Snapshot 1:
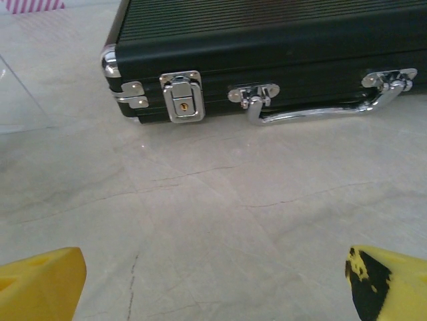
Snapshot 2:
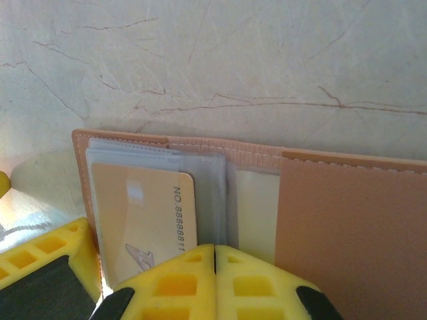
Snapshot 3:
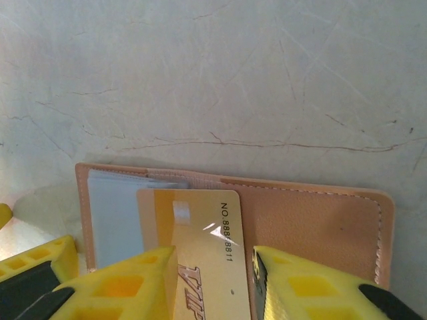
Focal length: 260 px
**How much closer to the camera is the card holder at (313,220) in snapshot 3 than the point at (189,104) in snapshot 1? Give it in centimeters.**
9.2 cm.

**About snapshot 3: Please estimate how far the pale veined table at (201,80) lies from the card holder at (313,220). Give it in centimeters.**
Roughly 7.3 cm.

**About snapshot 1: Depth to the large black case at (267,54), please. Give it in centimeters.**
Roughly 16.8 cm.

